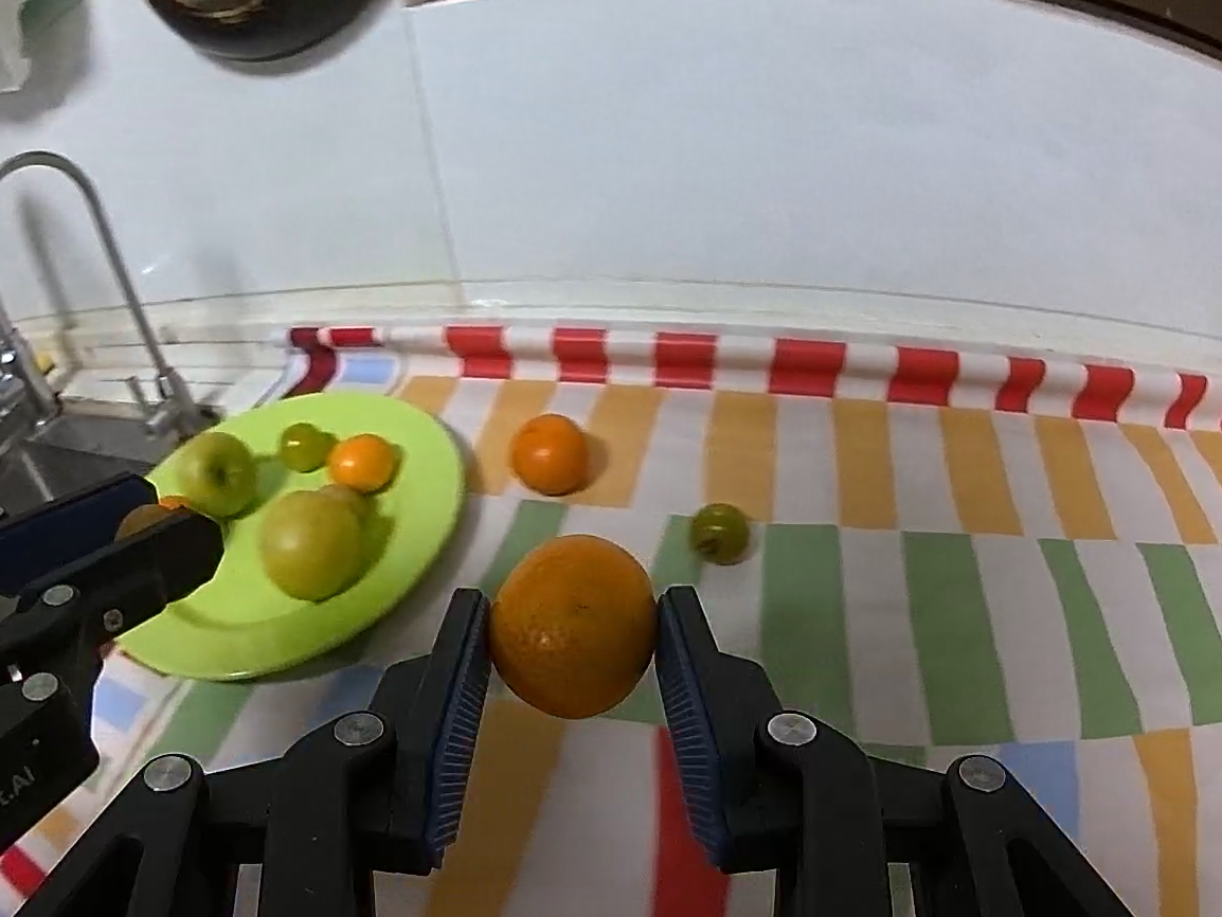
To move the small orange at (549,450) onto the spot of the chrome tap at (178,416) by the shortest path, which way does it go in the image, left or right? left
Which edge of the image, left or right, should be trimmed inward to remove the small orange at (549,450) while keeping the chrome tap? right
